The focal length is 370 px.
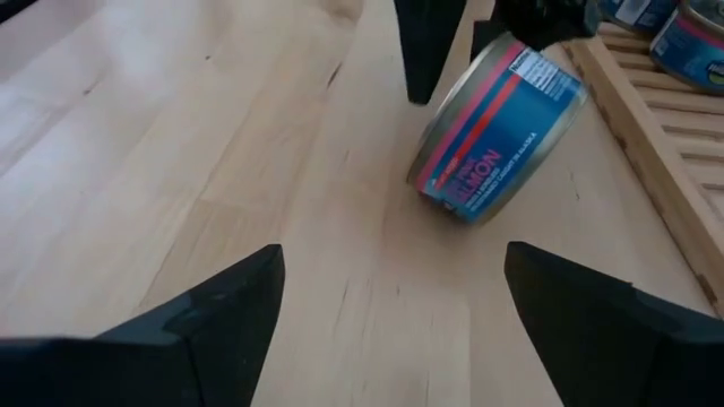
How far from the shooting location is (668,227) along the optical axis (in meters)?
0.22

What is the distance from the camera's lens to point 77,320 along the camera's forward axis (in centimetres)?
14.6

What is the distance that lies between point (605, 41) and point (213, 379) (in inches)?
16.57

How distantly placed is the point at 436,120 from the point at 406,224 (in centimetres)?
6.0

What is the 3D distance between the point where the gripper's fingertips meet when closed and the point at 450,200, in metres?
0.07

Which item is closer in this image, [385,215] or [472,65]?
[472,65]

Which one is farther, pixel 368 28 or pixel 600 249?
pixel 368 28

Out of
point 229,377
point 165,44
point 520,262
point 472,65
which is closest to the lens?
point 229,377

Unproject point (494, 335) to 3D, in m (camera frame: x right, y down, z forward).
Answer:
(0.060, 0.059, 0.166)

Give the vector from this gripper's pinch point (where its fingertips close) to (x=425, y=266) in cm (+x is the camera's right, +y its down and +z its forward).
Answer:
(2.1, 1.2, 7.3)

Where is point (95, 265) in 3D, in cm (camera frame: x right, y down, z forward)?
(-11.8, 2.7, 16.1)

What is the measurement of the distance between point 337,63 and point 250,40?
0.07 m

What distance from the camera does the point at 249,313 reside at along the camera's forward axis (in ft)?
0.26

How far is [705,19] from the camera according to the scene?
29.3 cm

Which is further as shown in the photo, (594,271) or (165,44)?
(165,44)

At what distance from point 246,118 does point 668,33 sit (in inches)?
14.38

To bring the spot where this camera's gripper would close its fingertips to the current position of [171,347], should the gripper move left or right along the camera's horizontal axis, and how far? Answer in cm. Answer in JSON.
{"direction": "left", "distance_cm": 3.8}

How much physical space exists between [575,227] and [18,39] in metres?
0.38

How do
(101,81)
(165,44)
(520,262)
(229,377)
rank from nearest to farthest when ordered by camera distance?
(229,377), (520,262), (101,81), (165,44)

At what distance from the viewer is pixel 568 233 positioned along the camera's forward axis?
206 millimetres

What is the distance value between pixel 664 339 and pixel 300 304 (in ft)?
0.43

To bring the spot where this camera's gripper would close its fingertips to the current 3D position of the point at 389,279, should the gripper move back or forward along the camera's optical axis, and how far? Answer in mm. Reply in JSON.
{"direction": "forward", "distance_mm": 66}

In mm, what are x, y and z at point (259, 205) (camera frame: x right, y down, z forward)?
(-53, 1, 191)

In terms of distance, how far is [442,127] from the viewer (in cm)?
15.6

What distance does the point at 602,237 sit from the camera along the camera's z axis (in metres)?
0.21

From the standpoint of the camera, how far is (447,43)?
18.5cm

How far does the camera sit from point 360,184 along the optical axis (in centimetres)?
20.8
